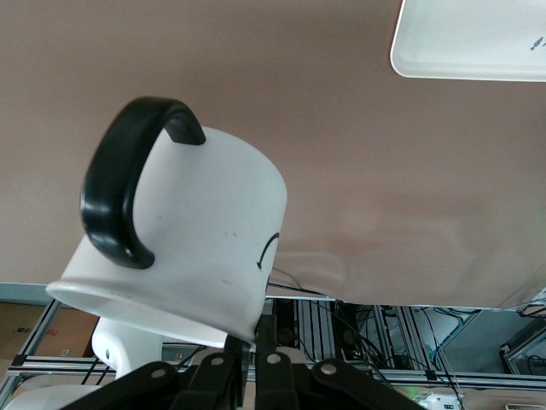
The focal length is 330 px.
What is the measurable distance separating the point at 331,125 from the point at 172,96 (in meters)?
0.242

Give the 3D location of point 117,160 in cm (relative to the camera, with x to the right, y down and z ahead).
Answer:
(-4.3, -1.3, 8.9)

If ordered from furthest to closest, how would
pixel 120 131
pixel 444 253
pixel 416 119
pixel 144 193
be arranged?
pixel 444 253 > pixel 416 119 > pixel 144 193 > pixel 120 131

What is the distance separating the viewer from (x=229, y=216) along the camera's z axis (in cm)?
13.1

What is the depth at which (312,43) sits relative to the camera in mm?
431

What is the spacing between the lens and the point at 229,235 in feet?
0.423

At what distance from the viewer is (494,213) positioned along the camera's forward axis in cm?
63.6

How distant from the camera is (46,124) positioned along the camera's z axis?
51.2 cm

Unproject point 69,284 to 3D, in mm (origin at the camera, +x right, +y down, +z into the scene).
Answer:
(-67, 25, 107)

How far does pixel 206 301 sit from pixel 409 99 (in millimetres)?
469

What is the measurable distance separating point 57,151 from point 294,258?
1.612ft

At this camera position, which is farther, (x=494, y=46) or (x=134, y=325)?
(x=494, y=46)

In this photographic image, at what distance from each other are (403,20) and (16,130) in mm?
591

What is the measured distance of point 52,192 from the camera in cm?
60.4

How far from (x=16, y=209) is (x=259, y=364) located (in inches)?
28.34

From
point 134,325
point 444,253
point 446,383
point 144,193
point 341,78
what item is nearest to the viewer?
point 144,193

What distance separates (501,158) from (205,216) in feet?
1.949

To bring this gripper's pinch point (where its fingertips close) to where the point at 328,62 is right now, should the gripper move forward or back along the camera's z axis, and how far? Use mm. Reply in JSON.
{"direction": "forward", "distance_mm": 284}

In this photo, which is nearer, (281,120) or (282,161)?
(281,120)

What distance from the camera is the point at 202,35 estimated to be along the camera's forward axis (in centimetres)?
42.6

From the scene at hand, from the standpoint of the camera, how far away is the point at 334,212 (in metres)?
0.636

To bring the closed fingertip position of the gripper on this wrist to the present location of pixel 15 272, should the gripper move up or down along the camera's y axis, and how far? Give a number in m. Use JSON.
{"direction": "down", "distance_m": 0.087}

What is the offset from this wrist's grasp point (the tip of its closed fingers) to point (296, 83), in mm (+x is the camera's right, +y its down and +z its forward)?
(40, -240, 303)

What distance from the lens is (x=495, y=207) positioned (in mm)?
625

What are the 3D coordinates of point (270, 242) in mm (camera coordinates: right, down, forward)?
(-3, 15, 149)

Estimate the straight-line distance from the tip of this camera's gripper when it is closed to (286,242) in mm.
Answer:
532
